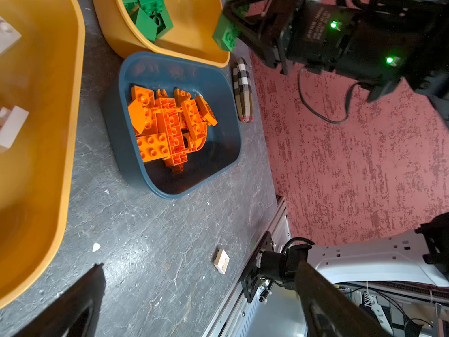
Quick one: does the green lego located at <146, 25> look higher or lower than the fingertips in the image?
higher
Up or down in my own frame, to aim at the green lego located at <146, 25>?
up
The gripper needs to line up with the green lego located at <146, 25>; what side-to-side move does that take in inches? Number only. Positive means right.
-2.9
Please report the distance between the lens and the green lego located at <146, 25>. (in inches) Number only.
10.3
